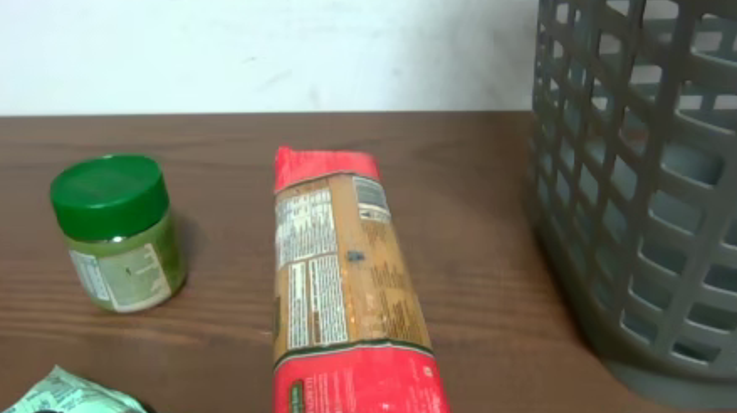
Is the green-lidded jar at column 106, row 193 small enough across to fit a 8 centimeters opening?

yes

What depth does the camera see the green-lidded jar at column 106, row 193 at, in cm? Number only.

31.6

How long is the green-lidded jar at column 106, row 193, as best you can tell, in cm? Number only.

9.8

